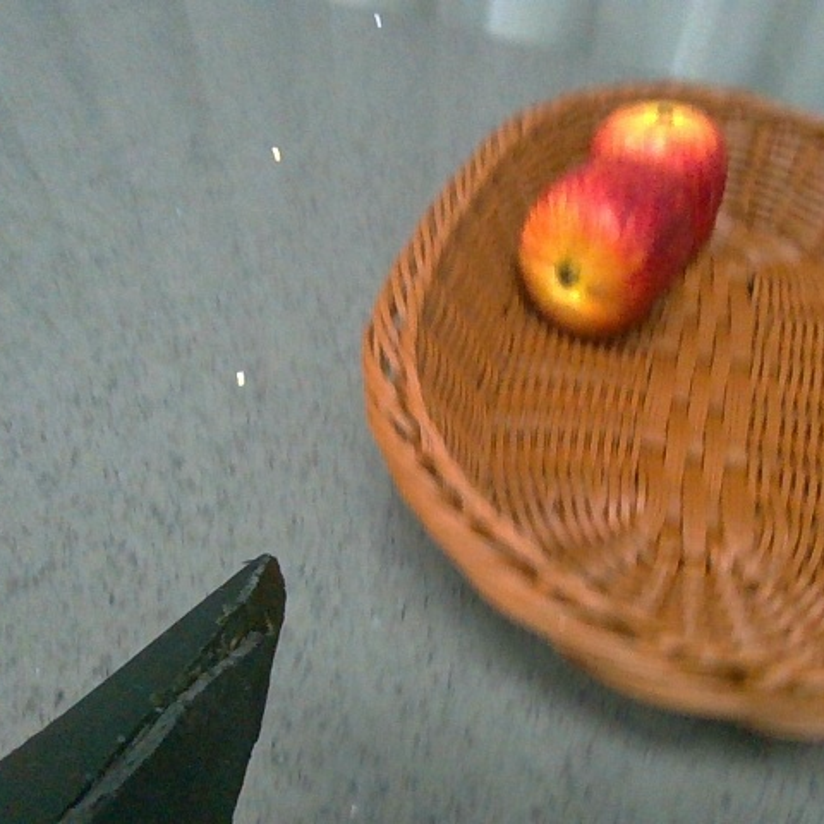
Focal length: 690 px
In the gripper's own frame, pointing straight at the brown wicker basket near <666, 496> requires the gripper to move down.
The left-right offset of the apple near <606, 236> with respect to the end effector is 3 cm to the right.
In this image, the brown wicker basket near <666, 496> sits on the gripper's right.
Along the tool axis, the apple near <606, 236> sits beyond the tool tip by 19 cm.
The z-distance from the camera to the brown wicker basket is 25 cm.
